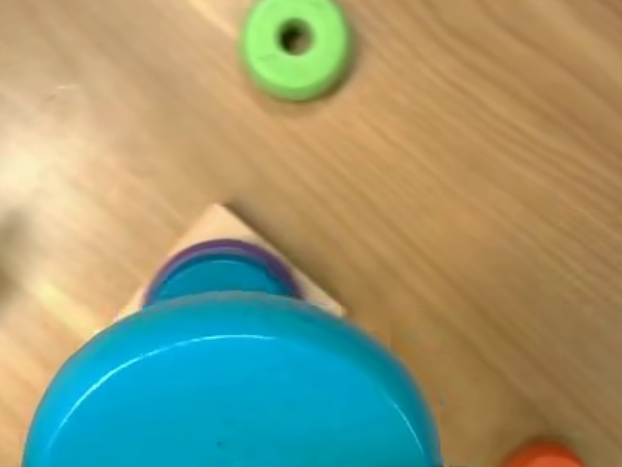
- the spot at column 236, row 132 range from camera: 31 centimeters
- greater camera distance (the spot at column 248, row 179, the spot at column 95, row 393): the spot at column 248, row 179
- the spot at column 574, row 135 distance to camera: 33 centimeters
